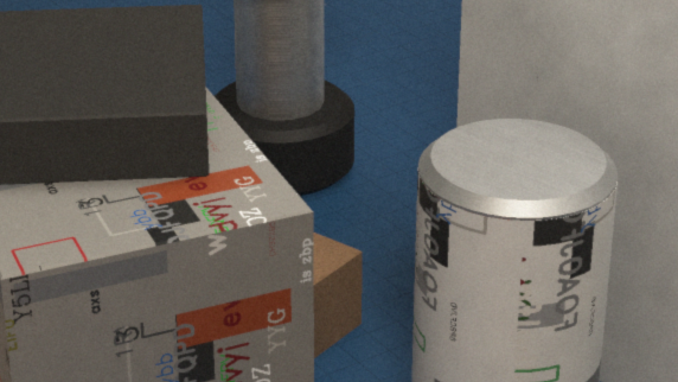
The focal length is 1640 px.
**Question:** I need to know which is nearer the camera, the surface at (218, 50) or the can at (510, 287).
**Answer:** can at (510, 287)

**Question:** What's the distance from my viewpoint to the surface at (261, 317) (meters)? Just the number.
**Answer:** 0.54

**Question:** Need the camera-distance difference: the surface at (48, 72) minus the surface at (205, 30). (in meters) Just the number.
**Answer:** -0.38

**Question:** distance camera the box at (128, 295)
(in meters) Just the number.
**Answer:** 0.52

